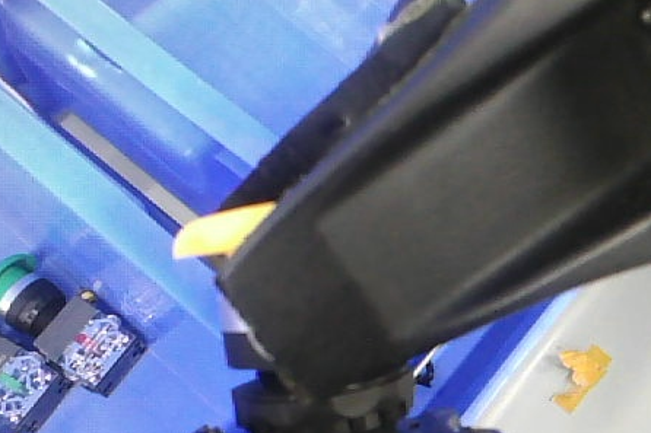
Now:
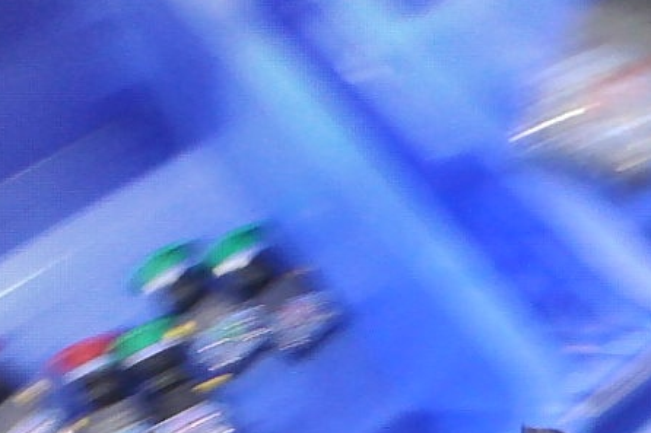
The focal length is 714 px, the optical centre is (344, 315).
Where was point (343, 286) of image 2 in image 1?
[125, 309]
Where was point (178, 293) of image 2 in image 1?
out of view
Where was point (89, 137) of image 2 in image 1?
out of view
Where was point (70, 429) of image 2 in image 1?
out of view
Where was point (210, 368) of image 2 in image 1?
[0, 427]
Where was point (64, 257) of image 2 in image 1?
out of view
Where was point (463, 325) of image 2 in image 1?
hidden
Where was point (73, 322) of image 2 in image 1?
out of view
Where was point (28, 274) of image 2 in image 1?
out of view
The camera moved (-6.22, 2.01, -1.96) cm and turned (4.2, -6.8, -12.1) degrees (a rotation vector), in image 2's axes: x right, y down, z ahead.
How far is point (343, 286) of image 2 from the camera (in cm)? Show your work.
In image 1: (125, 309)
Lens distortion: small
Without the rotation = (125, 309) rotated by (-4.2, 6.8, 12.1) degrees = (215, 325)
Parallax in x = 215 - 343 = -128 px
Pixels from centre = 215 - 344 = -129 px
Depth = (focal length × move right - pixels from centre × move ahead) / parallax = (714 × (-6.22) - (-129) × (-1.96)) / (-128) = (-4441.08 - 252.84) / (-128) = -4693.92 / (-128) = 36.7 cm
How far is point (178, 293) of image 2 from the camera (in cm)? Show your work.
In image 1: out of view, so can't triangulate
Estimated depth ≈ 38.5 cm
